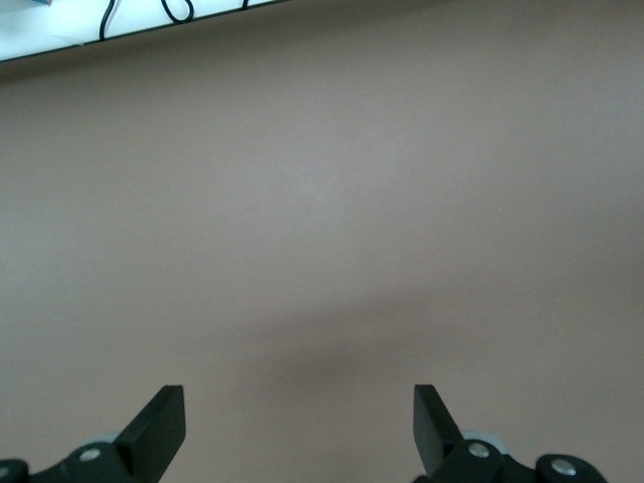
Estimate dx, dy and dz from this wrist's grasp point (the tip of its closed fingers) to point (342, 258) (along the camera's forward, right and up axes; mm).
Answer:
(427, 37, 44)

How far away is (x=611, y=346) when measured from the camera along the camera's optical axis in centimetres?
58.3

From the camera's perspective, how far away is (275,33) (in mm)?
585

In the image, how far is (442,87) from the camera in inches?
22.83

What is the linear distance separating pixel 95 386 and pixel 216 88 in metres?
0.50

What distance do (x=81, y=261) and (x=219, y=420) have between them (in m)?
0.33

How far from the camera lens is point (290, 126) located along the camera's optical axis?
58.8 cm

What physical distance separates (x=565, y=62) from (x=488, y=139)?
0.522ft

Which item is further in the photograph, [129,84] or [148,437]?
[129,84]

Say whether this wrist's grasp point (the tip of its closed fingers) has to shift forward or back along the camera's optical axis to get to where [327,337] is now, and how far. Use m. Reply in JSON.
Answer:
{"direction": "forward", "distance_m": 0.430}

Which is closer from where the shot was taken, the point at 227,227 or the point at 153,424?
the point at 153,424

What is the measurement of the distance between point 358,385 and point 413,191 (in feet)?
1.00

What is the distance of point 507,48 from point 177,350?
677 mm

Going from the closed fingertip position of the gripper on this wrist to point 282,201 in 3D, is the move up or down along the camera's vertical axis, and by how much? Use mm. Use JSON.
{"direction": "up", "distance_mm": 129}

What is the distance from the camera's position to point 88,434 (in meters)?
0.61

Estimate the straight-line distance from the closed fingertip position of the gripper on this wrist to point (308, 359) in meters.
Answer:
0.45

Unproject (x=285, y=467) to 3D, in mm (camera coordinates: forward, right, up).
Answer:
(602, -62, -344)

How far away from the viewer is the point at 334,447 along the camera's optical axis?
59.9cm

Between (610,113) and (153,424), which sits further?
(610,113)

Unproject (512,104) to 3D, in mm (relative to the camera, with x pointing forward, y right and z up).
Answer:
(578, 280, 211)

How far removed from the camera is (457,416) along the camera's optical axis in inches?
23.21

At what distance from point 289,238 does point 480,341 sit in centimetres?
32.9

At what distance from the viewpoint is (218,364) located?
60.0 centimetres

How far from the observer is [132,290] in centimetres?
60.1

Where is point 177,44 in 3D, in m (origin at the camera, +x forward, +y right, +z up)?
(0.589, -0.225, 0.306)
